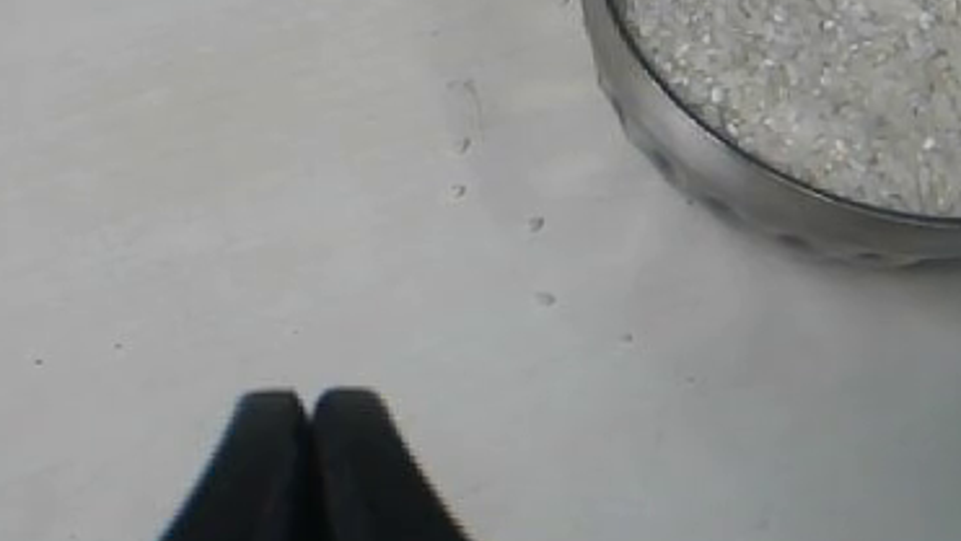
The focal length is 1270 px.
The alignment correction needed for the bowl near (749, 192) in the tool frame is 10.0 centimeters to the right and 3.7 centimeters down.
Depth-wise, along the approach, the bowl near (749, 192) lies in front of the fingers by 16.2 centimeters.
